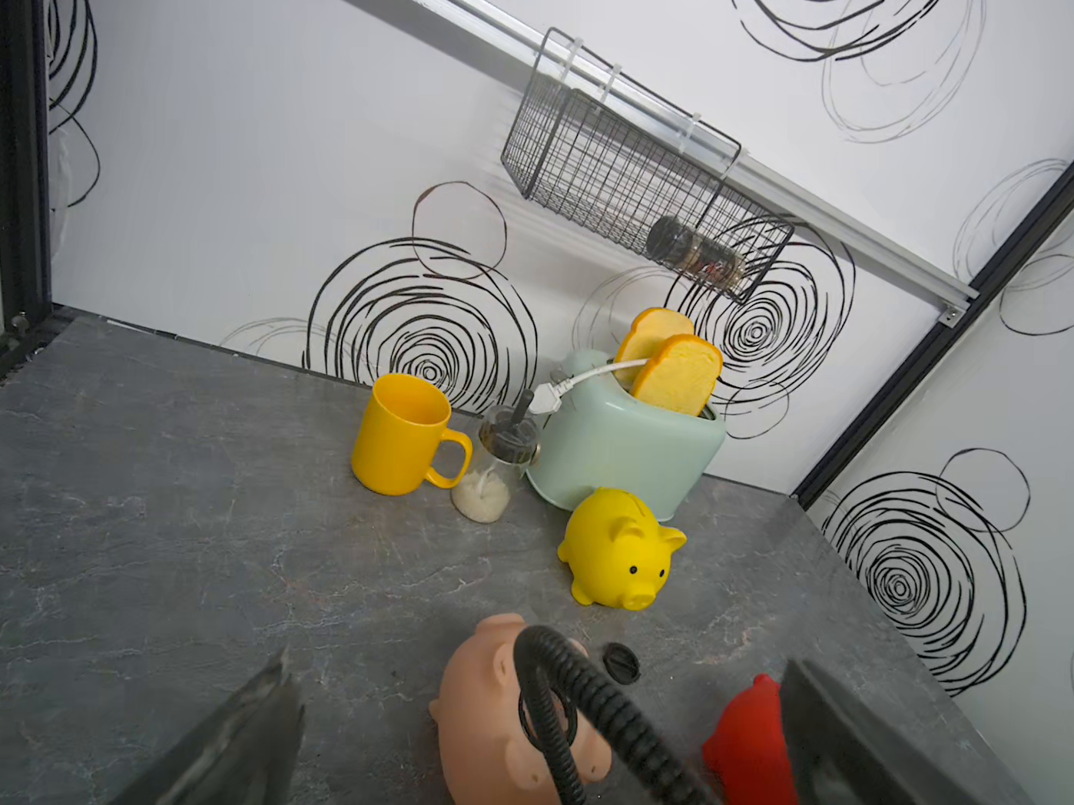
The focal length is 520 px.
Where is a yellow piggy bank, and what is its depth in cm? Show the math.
Location: (615, 548)
Edges: (566, 529), (666, 578)
Apparent size = √((666 − 566)² + (578 − 529)²) = 111 px
Actual size ≈ 11.0 cm
Distance from the camera = focal length × actual size / apparent size = 520 × 11.0 / 111 = 51.5 cm
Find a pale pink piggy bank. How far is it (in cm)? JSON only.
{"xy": [498, 779], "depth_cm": 30.0}
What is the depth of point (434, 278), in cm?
67.3
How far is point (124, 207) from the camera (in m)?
0.562
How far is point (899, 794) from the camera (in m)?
0.064
